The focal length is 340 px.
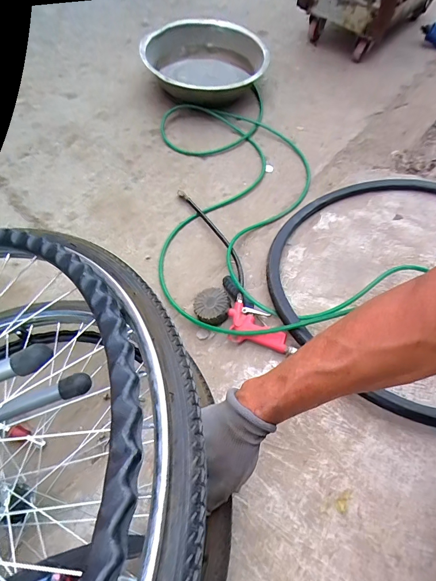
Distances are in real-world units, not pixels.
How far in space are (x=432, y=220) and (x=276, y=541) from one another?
2.295 feet

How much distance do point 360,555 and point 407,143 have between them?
3.584 ft

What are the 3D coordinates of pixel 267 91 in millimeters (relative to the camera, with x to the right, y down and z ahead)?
(147, -596, 1010)

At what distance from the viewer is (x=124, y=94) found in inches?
39.48

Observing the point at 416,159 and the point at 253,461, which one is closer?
the point at 253,461

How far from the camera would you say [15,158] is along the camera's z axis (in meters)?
0.86

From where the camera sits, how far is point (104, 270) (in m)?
0.35

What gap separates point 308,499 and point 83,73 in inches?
49.25

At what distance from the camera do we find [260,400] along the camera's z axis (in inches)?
13.27

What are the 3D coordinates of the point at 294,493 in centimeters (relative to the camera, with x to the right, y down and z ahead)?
(10.3, 27.5, 45.6)

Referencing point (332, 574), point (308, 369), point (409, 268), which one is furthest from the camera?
point (409, 268)

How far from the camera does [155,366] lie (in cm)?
27.5

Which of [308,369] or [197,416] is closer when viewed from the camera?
[197,416]

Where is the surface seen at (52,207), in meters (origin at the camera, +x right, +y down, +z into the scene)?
(-0.389, -0.195, 0.790)

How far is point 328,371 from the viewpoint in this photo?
316mm

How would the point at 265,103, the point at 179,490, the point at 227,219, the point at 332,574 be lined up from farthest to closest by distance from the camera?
the point at 265,103, the point at 227,219, the point at 332,574, the point at 179,490

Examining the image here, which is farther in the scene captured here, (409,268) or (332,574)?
(409,268)

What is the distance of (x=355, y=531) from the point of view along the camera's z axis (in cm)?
42.5

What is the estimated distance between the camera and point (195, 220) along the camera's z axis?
782mm

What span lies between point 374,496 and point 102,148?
3.107 feet

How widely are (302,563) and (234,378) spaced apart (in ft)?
0.83

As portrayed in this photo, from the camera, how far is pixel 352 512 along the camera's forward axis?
0.44 metres

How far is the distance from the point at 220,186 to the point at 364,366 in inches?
25.85
